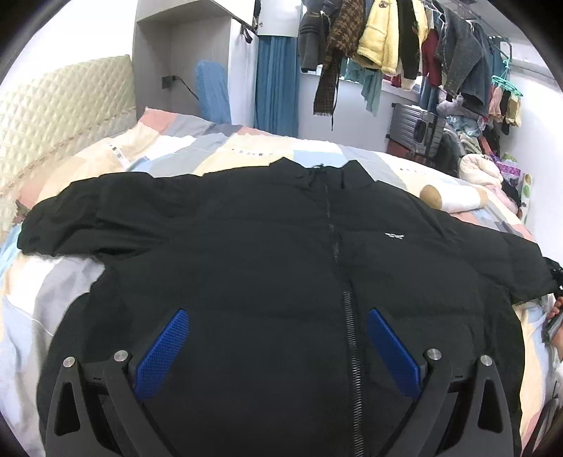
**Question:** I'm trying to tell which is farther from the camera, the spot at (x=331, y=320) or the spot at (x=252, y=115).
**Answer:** spot at (x=252, y=115)

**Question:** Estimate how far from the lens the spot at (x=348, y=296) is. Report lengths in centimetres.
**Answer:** 21

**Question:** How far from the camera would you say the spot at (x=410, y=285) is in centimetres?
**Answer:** 21

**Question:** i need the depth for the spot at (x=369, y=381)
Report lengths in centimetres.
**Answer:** 14

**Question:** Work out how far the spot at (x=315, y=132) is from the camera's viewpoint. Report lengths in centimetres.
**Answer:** 202

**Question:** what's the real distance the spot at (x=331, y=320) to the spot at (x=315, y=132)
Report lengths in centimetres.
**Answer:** 224

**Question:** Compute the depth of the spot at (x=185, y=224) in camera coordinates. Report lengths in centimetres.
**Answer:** 29

